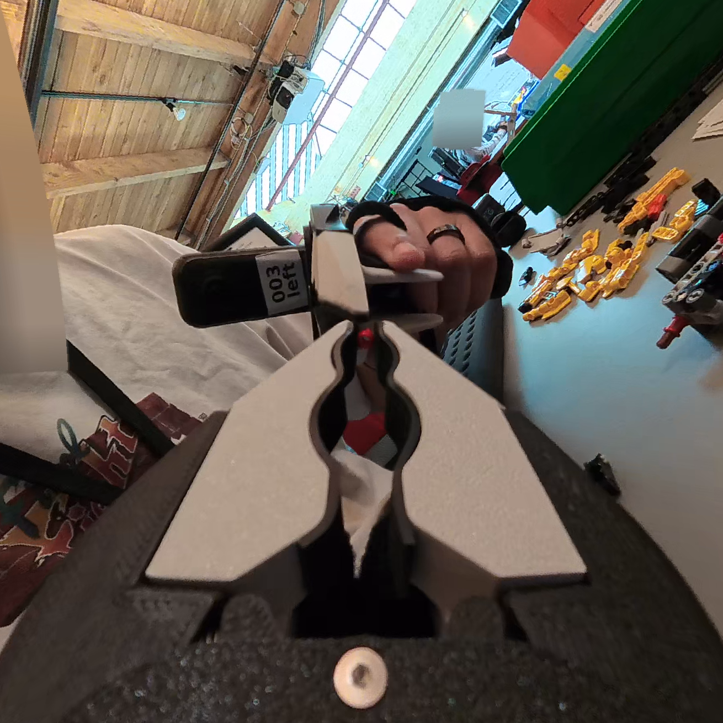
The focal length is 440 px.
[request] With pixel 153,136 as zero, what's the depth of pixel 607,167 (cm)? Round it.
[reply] Around -393 cm.
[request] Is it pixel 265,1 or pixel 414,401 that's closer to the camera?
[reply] Pixel 414,401.
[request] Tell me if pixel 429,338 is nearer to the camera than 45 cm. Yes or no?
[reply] Yes.
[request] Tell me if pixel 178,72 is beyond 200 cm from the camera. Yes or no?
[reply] Yes.
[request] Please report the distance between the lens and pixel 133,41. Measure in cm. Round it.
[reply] Around 325 cm.
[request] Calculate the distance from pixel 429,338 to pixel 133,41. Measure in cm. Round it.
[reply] Around 412 cm.
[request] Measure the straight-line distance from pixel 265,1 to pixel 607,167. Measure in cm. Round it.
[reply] Around 520 cm.
